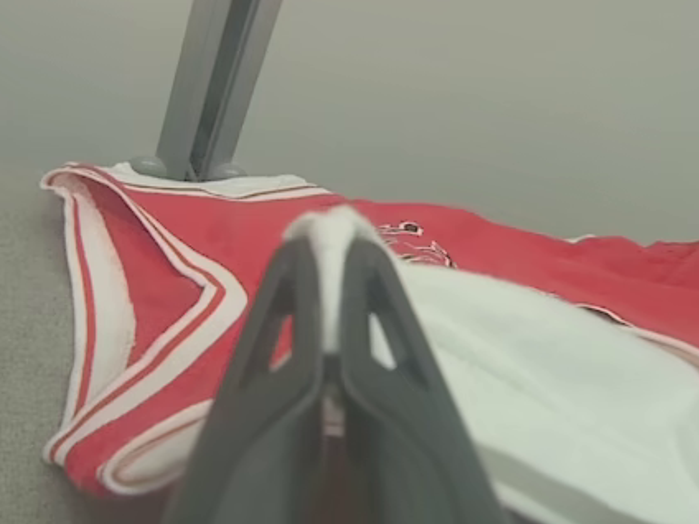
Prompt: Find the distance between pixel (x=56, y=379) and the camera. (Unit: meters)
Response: 0.279m

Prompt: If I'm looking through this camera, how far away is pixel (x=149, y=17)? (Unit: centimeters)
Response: 63.9cm

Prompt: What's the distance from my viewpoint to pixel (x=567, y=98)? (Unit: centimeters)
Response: 79.3cm

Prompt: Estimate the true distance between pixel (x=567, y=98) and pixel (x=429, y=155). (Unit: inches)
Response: 5.9in

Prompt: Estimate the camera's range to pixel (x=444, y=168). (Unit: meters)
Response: 0.806m

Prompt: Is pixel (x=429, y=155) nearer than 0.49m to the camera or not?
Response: no

